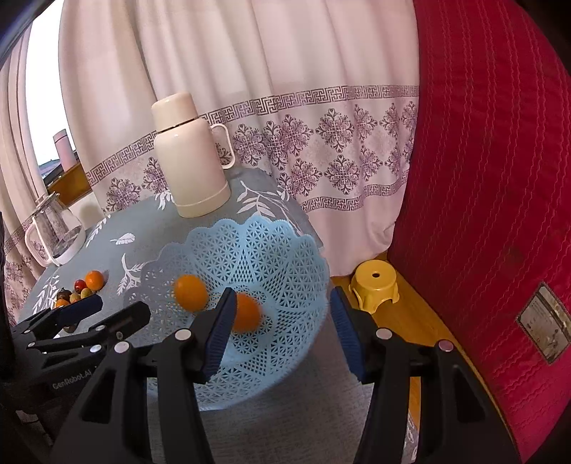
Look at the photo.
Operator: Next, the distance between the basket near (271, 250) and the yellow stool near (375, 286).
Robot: Around 78.7 cm.
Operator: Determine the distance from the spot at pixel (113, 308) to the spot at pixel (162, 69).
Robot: approx 61.8 cm
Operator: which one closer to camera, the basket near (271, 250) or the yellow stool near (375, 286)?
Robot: The basket is closest.
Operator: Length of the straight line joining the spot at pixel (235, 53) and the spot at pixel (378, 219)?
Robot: Approximately 84.8 cm.
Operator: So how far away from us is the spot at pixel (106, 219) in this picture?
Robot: It's about 51.8 cm away.
